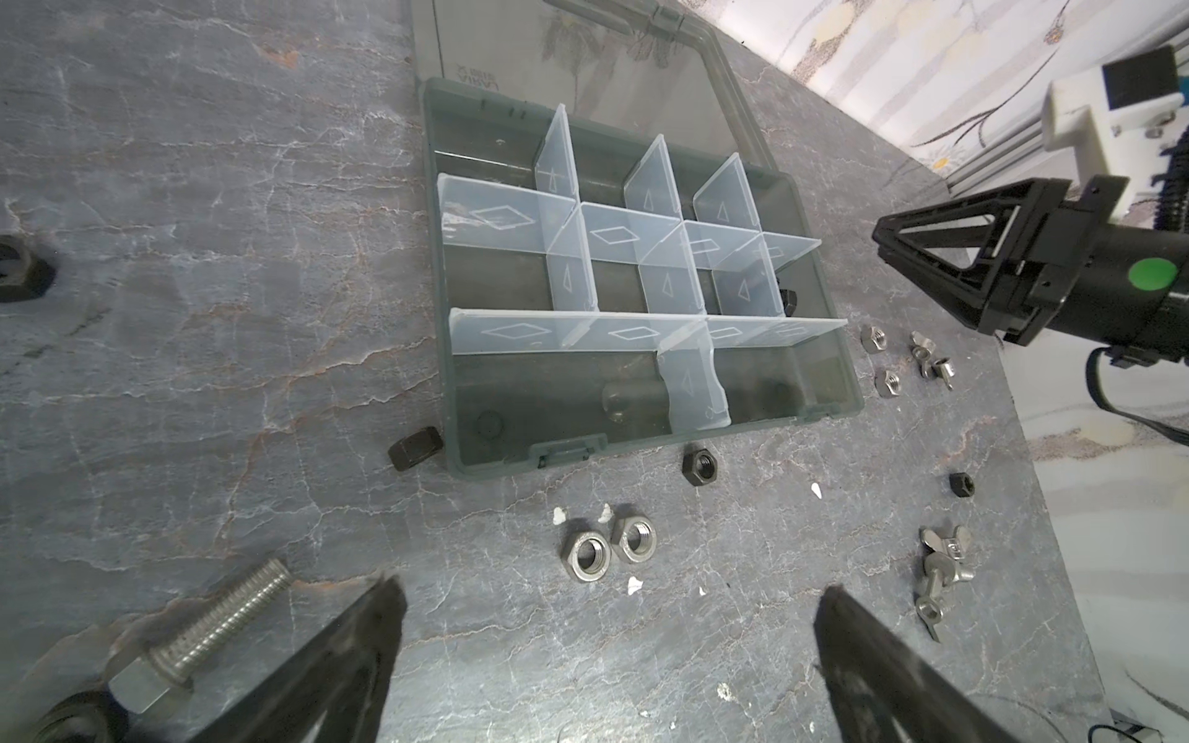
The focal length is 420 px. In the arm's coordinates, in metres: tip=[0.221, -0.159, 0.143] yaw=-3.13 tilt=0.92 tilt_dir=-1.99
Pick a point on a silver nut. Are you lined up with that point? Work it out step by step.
Silver nut: pixel (633, 535)
Going straight down, the gripper lands at: (473, 563)
Error right in the image ~ 0.092 m
Error up in the image ~ 0.011 m
Image right, in the arm's axes = (cos(yaw), sin(yaw)) = (cos(-3.13), sin(-3.13)) = (-1.000, -0.012)
Image up, in the arm's axes = (-sin(yaw), cos(yaw)) = (0.012, -1.000)
Move = error right * image right + error up * image up = 0.092 * (-1.000, -0.012) + 0.011 * (0.012, -1.000) = (-0.092, -0.012) m
Target = tip + move = (0.221, -0.159) + (-0.092, -0.012) = (0.129, -0.171) m
Distance to move = sqrt((-0.092)**2 + (-0.012)**2) = 0.093 m
Lined up (within 0.02 m)? 0.093 >= 0.02, so no
